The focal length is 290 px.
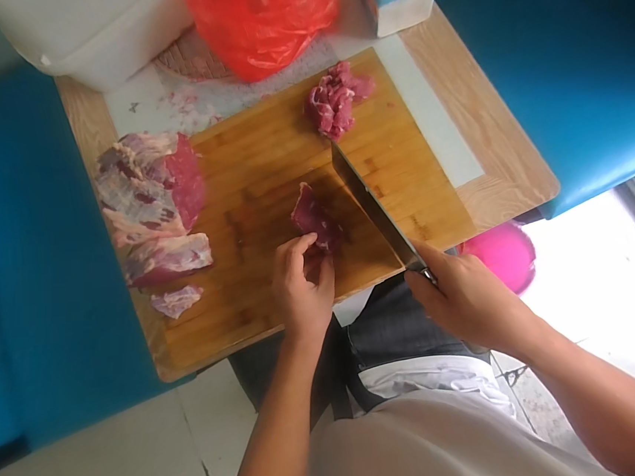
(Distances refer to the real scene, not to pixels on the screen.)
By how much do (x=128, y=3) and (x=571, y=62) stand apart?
138.8 cm

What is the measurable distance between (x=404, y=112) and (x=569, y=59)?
1078 mm

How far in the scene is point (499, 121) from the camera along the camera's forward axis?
0.471 metres

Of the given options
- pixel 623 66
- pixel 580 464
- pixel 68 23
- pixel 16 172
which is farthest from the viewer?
pixel 16 172

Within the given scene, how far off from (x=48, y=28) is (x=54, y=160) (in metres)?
0.996

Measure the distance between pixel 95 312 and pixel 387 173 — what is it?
142.6cm

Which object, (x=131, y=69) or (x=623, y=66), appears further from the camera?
(x=623, y=66)

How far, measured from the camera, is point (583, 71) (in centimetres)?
103.7

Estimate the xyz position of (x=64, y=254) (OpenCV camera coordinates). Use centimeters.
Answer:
(-103.5, 6.7, 119.8)

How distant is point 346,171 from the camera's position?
1.493 feet

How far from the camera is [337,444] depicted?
0.385 m

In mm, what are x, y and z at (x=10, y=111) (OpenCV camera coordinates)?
(-1105, -456, 1053)

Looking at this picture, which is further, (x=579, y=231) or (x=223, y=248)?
(x=579, y=231)

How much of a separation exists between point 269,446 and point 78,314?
1293 millimetres

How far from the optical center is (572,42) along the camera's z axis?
3.372 feet

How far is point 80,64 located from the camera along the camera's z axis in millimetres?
483

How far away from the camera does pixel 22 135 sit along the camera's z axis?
1.087m

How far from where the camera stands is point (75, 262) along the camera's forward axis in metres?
1.234

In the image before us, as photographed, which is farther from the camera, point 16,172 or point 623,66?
point 16,172

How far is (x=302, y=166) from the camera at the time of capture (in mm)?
471

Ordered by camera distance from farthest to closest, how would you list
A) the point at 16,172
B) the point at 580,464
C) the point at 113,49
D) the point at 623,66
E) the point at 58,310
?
the point at 58,310 > the point at 16,172 > the point at 623,66 > the point at 113,49 > the point at 580,464

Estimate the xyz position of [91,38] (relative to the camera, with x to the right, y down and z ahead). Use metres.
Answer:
(-0.371, -0.329, 0.481)

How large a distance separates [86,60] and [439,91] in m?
0.594
